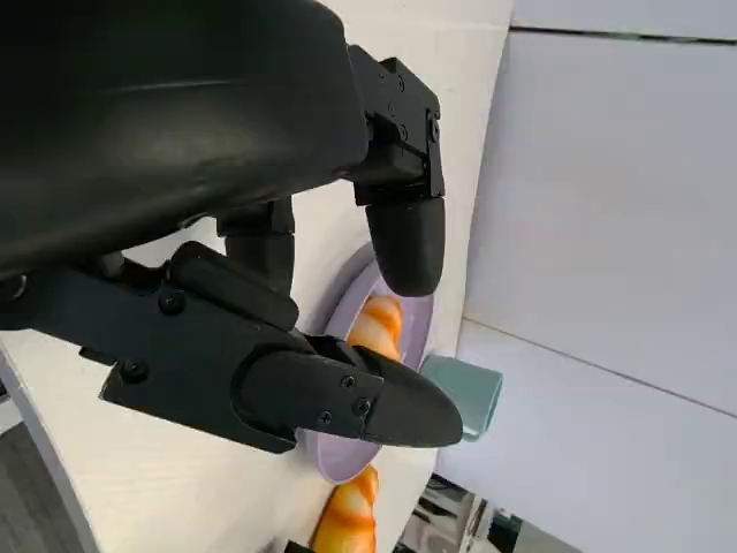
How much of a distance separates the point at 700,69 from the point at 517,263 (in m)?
0.282

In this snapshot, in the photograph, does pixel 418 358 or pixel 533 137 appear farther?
pixel 533 137

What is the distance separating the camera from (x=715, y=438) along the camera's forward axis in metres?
0.554

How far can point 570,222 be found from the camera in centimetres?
54.8

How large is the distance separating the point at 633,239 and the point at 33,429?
0.560 meters

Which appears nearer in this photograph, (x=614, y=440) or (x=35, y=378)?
(x=35, y=378)

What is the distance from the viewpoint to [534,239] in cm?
58.1

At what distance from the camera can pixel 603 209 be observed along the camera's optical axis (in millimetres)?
522

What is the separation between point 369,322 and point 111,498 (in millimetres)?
183

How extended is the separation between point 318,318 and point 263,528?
0.517 ft

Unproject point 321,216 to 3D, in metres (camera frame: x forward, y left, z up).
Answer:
(0.280, 0.032, 0.039)

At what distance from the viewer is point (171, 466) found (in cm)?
21.8

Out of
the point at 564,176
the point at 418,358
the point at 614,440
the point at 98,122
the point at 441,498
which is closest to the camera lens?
the point at 98,122

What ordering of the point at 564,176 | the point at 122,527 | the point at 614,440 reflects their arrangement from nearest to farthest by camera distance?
1. the point at 122,527
2. the point at 564,176
3. the point at 614,440

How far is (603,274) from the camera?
0.552 m

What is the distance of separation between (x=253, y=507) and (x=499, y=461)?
1.913 feet

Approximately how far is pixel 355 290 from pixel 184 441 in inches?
5.43

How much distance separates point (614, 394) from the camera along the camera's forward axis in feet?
1.992

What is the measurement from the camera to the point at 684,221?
0.482m

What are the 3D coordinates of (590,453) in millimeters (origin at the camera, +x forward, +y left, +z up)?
(667, -319, -261)

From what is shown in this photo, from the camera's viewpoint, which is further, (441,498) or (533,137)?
(441,498)

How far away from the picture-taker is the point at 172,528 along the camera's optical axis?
9.09 inches

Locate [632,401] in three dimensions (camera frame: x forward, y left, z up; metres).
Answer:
(0.596, -0.342, -0.164)
